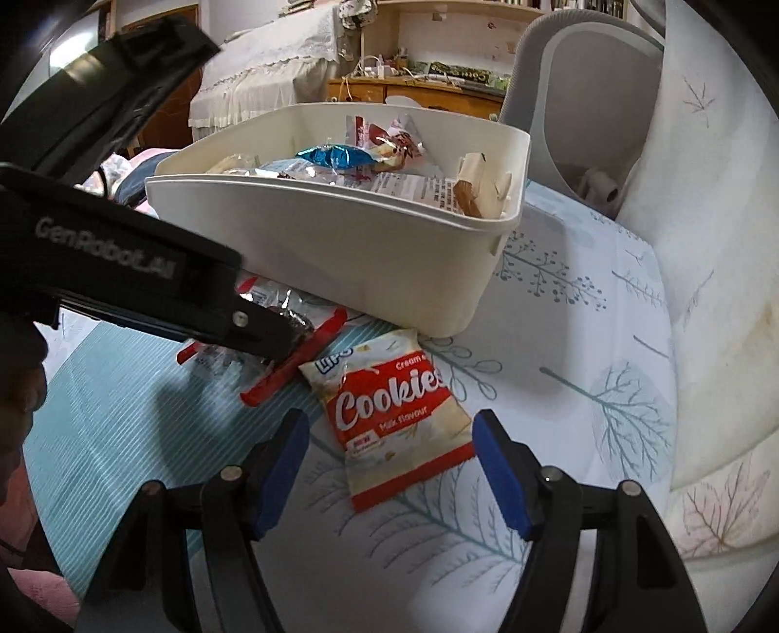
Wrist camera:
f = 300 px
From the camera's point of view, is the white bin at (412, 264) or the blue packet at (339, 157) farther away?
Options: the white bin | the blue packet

the blue packet

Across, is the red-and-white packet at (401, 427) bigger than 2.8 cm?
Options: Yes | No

Yes

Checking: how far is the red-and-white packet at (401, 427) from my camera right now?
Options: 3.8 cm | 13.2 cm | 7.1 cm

13.2 cm

